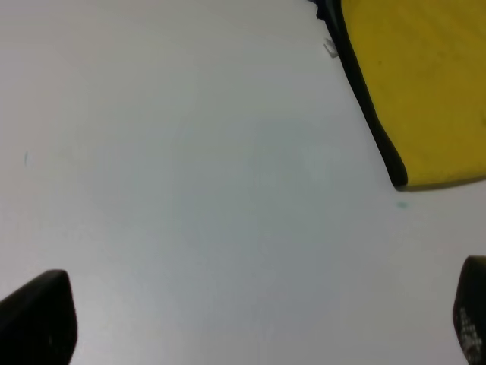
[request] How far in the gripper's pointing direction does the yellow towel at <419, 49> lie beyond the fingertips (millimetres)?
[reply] 365 millimetres along the approach axis.
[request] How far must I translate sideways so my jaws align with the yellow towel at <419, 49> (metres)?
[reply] 0.167 metres to the right, more or less.
